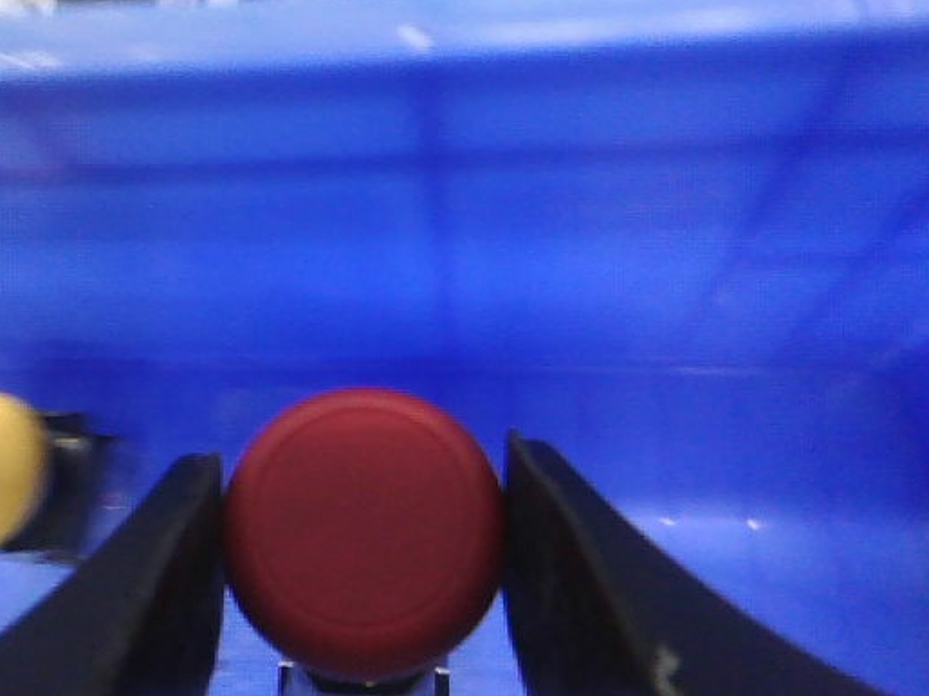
How wide does the hand have to open to take the red button? Roughly is fine.
29 mm.
